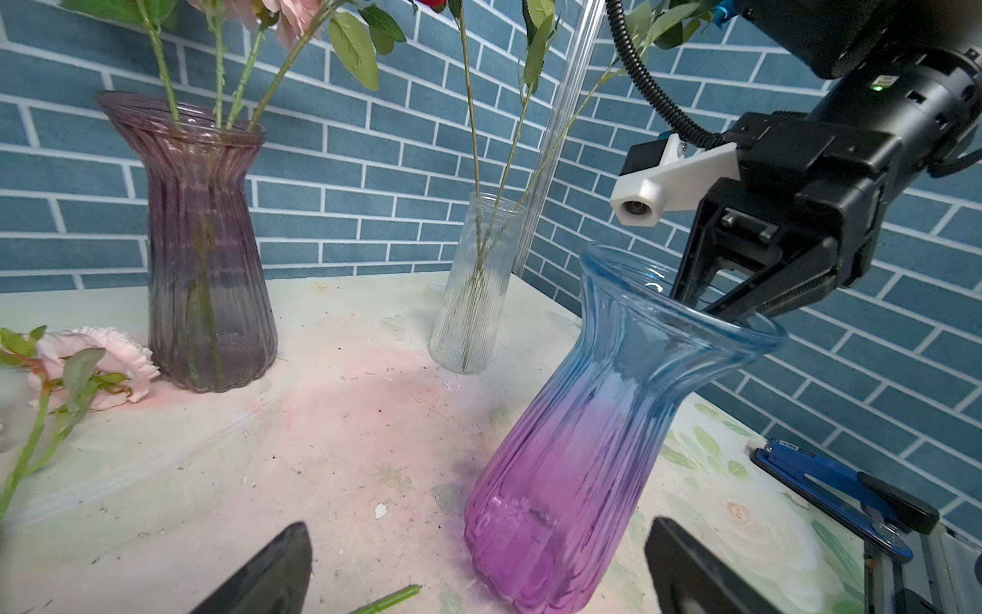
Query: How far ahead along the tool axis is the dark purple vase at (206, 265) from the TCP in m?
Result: 0.218
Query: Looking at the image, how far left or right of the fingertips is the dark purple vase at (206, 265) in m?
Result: left: 0.230
